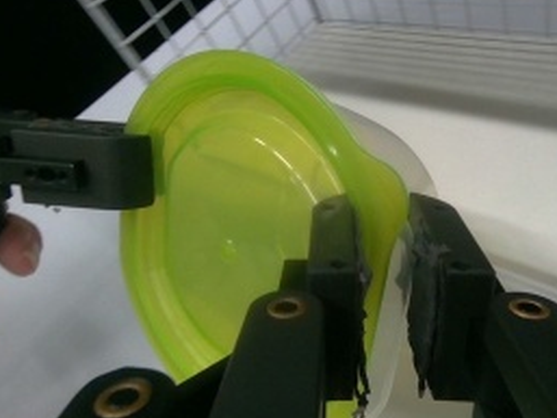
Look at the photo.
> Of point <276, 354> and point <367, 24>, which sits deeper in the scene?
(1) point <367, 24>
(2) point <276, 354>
1
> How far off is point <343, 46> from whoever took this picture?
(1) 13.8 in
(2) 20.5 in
1
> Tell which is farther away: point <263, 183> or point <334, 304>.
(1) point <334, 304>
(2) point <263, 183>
2
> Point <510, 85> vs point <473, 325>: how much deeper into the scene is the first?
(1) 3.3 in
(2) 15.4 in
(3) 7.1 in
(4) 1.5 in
3
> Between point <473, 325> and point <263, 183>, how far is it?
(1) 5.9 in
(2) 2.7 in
2
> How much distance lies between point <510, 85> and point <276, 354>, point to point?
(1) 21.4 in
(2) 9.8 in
2
